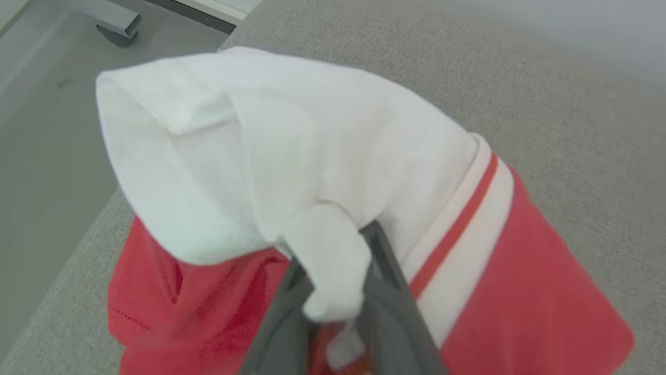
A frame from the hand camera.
**Question:** From this vantage point, how far off is the point at <622, 287>, in inches? A rough figure will do.
**Answer:** 9 in

**Question:** Estimate the distance from the camera to the point at <38, 360>. Answer in inches. A rough figure will do.
**Answer:** 9 in

**Question:** farther from camera: the point at <508, 128> than the point at <659, 323>? True or false?
**Answer:** true

**Question:** what is distance of the point at <42, 131> to the camera
Answer in inches. A rough figure will do.
**Answer:** 28 in

**Question:** How far is the point at <657, 157> from where the picture was taken, in inches? A rough figure will do.
**Answer:** 11 in

**Question:** How far is it from the point at <508, 128> over to the point at <657, 157>, in inches? A rough figure will do.
**Answer:** 4 in

**Question:** For this image, determine the depth of the point at <359, 22>. Answer in inches. A rough figure will do.
**Answer:** 13 in

